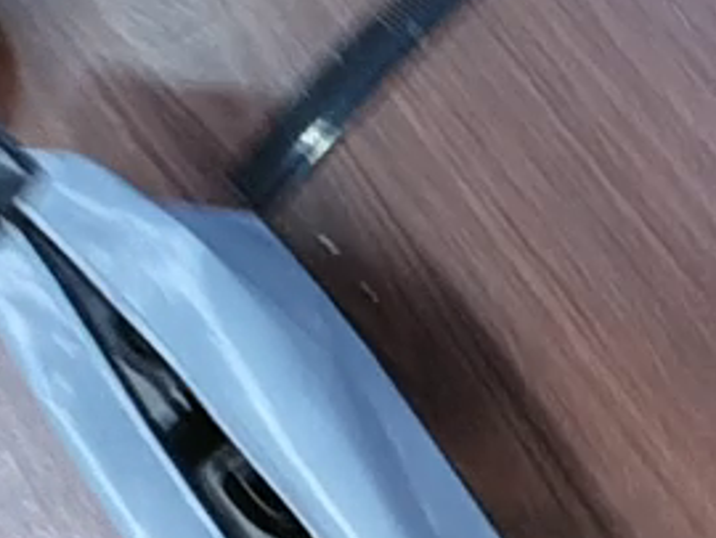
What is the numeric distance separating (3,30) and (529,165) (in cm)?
22.0

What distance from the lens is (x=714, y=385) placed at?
299 millimetres

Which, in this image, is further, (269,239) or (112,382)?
(269,239)

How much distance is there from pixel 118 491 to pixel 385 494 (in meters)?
0.07

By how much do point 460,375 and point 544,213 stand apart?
65 mm

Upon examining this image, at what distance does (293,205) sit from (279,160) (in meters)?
0.02

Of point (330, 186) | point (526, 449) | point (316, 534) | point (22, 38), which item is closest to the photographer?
point (316, 534)

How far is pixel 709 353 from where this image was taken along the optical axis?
0.30 metres

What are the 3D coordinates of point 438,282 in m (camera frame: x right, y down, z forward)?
(0.028, 0.005, 0.313)

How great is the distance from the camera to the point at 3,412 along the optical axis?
30.9cm

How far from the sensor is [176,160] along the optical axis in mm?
328

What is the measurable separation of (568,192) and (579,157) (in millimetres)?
14

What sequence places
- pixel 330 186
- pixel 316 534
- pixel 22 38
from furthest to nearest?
pixel 22 38 → pixel 330 186 → pixel 316 534

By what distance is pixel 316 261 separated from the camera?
1.040 ft

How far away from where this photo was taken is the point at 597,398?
0.30 meters

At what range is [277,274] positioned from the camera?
283 millimetres

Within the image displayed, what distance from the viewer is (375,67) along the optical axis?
1.091 feet

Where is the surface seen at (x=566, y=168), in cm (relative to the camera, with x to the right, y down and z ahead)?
(7.6, -3.6, 32.0)

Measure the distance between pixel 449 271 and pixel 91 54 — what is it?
16.4 centimetres

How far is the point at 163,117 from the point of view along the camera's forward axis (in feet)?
1.09

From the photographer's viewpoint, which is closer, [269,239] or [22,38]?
[269,239]

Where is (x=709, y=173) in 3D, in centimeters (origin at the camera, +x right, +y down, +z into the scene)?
(13.1, -3.5, 31.7)
